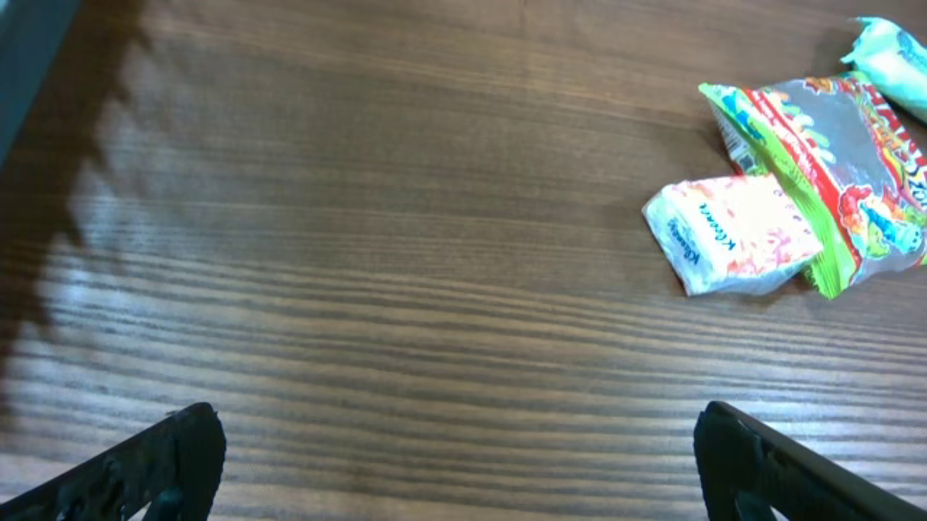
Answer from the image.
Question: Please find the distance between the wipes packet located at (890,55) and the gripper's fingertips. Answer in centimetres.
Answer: 41.9 cm

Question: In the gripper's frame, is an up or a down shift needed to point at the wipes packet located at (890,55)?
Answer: up

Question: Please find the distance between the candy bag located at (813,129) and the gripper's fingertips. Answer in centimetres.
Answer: 26.9 cm

